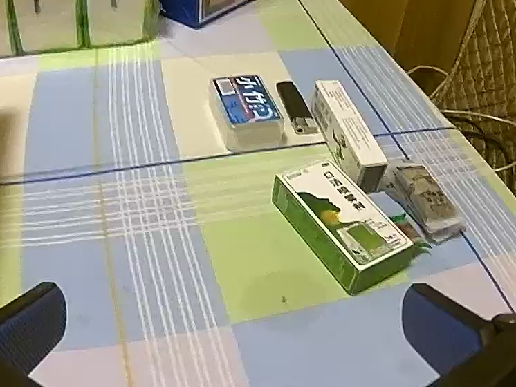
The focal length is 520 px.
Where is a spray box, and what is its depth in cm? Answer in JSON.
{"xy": [354, 240], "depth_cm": 37.9}
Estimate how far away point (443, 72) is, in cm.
112.6
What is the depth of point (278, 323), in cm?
35.6
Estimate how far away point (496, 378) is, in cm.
7.0
